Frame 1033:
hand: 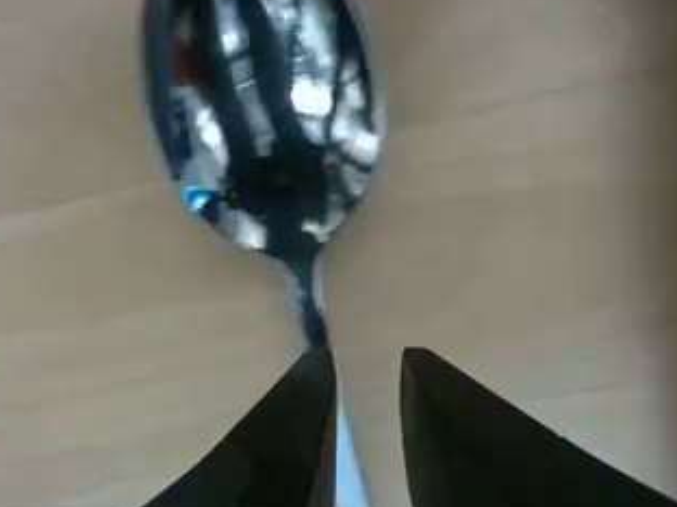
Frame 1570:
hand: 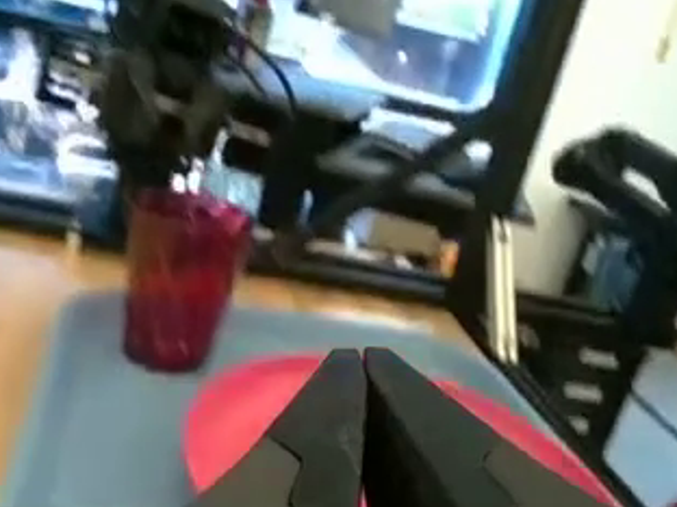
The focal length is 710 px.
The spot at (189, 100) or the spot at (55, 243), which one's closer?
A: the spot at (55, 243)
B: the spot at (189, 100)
B
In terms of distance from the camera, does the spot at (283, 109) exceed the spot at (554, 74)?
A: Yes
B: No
B
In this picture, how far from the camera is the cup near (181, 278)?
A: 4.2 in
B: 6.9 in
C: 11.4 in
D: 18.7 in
D
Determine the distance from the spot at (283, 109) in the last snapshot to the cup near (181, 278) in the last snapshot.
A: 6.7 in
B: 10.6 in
A
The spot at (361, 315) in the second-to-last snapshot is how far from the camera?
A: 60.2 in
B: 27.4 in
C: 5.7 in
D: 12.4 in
C
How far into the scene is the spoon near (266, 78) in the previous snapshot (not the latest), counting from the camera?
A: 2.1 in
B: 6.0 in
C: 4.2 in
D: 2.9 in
C
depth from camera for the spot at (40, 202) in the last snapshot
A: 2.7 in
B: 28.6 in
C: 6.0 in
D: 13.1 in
B
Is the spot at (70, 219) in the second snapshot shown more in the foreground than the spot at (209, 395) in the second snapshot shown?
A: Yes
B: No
B
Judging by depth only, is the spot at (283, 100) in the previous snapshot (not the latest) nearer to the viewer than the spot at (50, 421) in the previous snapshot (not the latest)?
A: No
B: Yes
B
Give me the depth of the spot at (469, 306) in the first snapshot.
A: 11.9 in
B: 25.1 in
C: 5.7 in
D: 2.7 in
C
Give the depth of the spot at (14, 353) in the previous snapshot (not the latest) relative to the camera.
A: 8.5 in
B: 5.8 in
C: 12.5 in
B
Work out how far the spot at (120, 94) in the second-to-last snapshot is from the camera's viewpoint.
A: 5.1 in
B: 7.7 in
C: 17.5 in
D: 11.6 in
A
